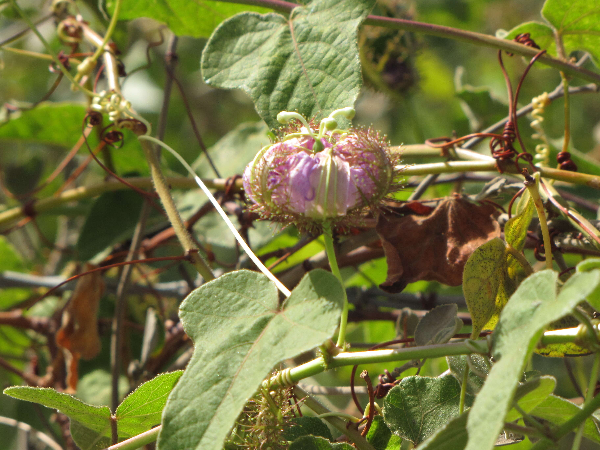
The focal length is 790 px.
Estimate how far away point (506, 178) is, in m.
0.252
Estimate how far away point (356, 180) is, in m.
0.206
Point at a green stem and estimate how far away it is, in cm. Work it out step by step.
Location: (413, 353)
Edges: (271, 380), (578, 332)
Size in the image = √((578 - 271)² + (380 - 332)²) = 311 px
Actual size ≈ 7.4 cm
Distance from the camera = focal length × actual size / size in the image = 790 × 7.4 / 311 = 18.8 cm
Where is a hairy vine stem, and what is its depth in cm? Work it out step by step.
Location: (174, 210)
Edges: (140, 136), (206, 280)
Size in the image = √((206 - 140)² + (280 - 136)²) = 158 px
Actual size ≈ 4.9 cm
Distance from the camera = focal length × actual size / size in the image = 790 × 4.9 / 158 = 24.5 cm
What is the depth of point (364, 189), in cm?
20.8
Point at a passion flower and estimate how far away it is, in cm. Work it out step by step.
Location: (318, 173)
Edges: (244, 187), (392, 158)
Size in the image = √((392 - 244)² + (187 - 158)²) = 151 px
Actual size ≈ 3.9 cm
Distance from the camera = focal length × actual size / size in the image = 790 × 3.9 / 151 = 20.4 cm
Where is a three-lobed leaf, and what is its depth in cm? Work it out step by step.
Location: (422, 405)
Edges: (385, 422), (459, 388)
Size in the image = √((459 - 385)² + (422 - 388)²) = 81 px
Actual size ≈ 2.2 cm
Distance from the camera = focal length × actual size / size in the image = 790 × 2.2 / 81 = 21.5 cm
